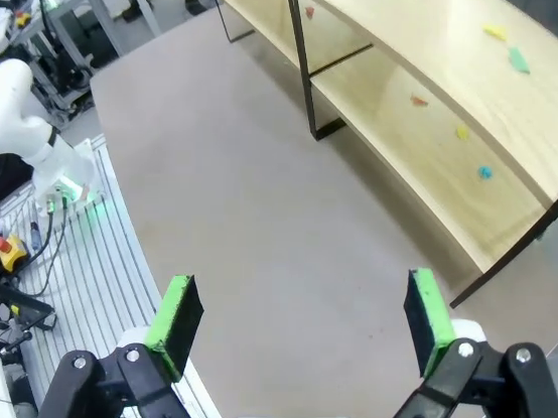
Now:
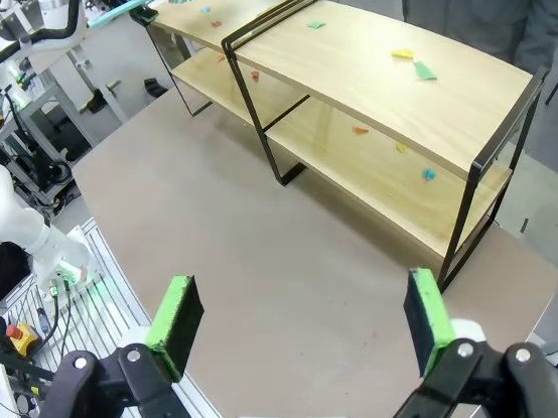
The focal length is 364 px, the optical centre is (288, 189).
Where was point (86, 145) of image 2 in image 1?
[113, 54]
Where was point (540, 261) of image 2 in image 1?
out of view
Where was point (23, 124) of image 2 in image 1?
[51, 25]
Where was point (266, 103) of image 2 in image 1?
[317, 45]
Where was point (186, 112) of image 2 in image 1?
[224, 37]
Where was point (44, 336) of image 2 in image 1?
[33, 253]
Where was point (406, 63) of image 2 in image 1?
[497, 44]
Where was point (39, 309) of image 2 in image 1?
[33, 223]
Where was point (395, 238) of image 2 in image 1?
[426, 226]
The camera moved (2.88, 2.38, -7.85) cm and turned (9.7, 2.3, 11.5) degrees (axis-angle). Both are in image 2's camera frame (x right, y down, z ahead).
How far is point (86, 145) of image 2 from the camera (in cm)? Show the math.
In image 1: (113, 54)
Lens distortion: too large to triangulate
Depth by eye ~ 229.7 cm
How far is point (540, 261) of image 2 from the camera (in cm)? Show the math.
In image 1: out of view, so can't triangulate
Depth by eye ~ 55.2 cm
